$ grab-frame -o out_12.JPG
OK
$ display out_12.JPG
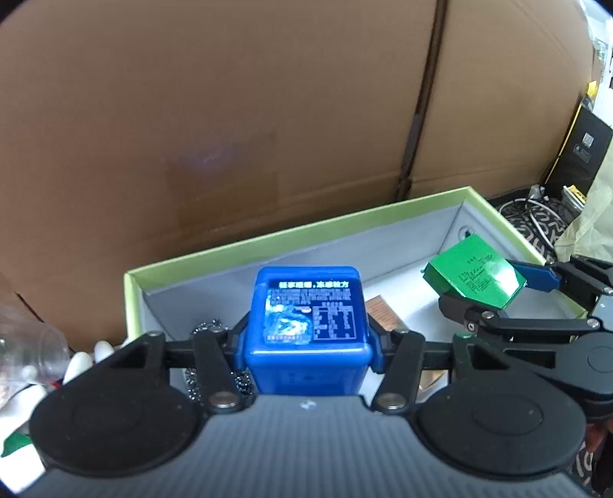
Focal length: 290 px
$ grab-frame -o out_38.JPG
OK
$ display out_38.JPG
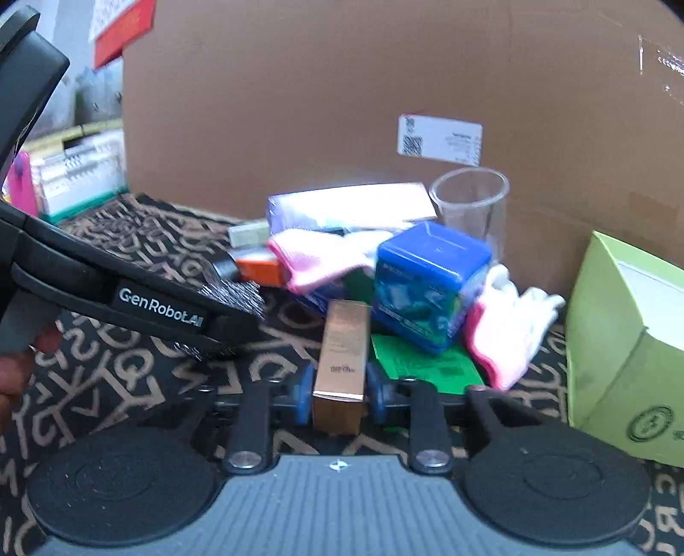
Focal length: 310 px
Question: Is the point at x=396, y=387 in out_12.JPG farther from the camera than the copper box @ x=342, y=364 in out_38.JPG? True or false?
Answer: false

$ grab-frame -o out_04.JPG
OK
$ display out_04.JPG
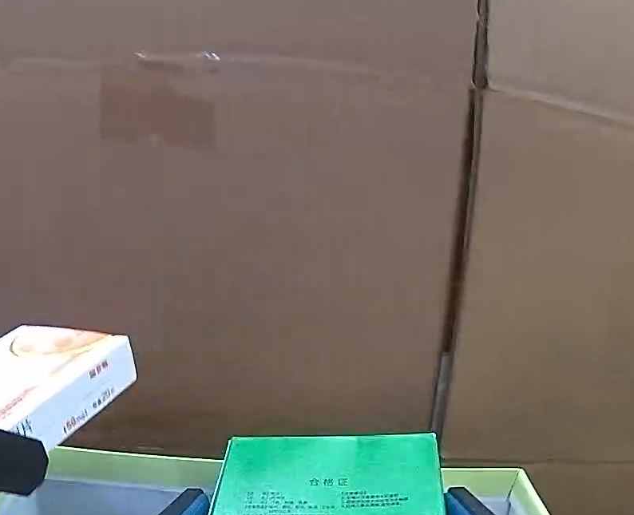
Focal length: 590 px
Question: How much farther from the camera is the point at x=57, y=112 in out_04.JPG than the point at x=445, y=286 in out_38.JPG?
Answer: 0.140 meters

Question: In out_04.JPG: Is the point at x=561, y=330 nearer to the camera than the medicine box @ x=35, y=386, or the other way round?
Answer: the medicine box @ x=35, y=386

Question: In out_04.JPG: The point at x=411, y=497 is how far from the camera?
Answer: about 0.118 meters

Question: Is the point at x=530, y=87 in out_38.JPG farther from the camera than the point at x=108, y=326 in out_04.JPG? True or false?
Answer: false

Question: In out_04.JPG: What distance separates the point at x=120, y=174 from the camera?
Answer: about 0.300 meters

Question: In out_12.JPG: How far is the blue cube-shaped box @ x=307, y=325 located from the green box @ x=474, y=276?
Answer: about 0.128 meters

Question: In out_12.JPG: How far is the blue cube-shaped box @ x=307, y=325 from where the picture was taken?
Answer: about 0.109 meters

